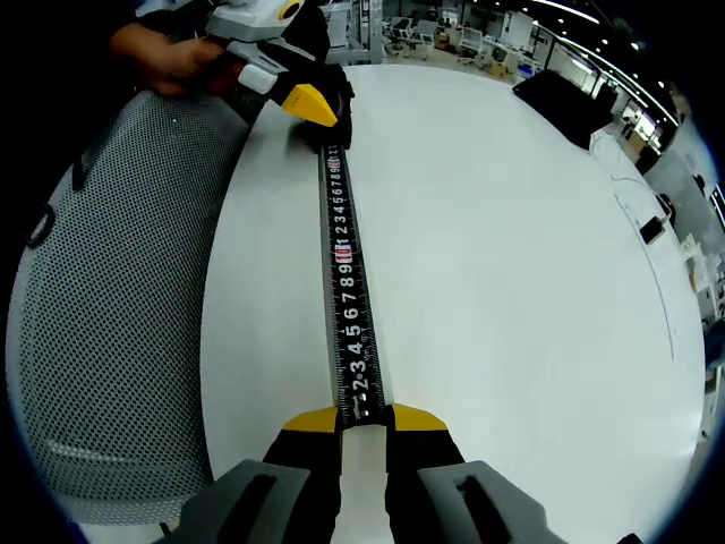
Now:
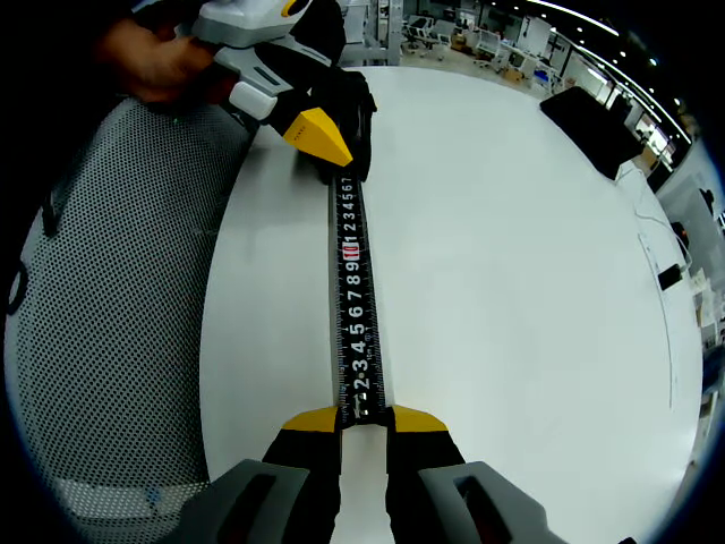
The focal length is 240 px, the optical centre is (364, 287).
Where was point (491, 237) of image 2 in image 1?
[459, 188]
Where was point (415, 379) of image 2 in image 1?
[396, 296]
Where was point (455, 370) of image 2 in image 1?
[434, 288]
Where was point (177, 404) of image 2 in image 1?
[175, 348]
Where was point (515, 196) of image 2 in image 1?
[483, 160]
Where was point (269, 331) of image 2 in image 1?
[266, 265]
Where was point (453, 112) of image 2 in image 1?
[427, 100]
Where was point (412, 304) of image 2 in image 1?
[390, 236]
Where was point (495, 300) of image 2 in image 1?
[466, 234]
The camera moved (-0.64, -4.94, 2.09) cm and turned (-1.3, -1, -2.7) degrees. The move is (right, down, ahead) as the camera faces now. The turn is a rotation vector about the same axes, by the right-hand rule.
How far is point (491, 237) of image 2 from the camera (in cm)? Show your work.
In image 1: (459, 188)
Lens distortion: too large to triangulate
Depth by eye ~ 16.6 cm
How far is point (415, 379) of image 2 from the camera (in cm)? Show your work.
In image 1: (396, 296)
Lens distortion: small
Without the rotation = (396, 296) rotated by (1.3, 1, 2.7) degrees = (400, 292)
Shift in y = 292 - 379 = -87 px
Pixels from centre = 292 - 287 = 5 px
Depth = (focal length * move down - pixels from centre * move ahead) / shift = (240 * (-4.94) - 5 * 2.09) / (-87) = (-1185.6 - 10.45) / (-87) = -1196.05 / (-87) = 13.7 cm
